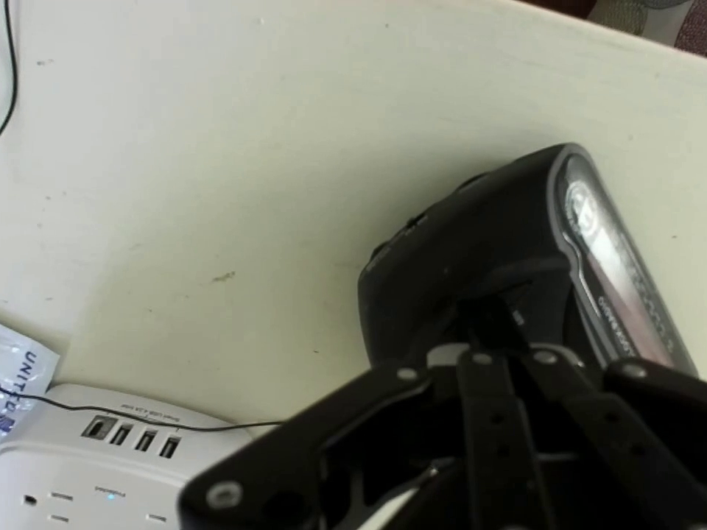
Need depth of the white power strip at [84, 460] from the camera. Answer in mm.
216
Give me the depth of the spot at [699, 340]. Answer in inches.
8.7
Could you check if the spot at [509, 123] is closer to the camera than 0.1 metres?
no
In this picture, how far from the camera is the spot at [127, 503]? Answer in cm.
22.2
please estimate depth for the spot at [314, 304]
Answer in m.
0.226
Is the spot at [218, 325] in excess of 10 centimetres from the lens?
yes
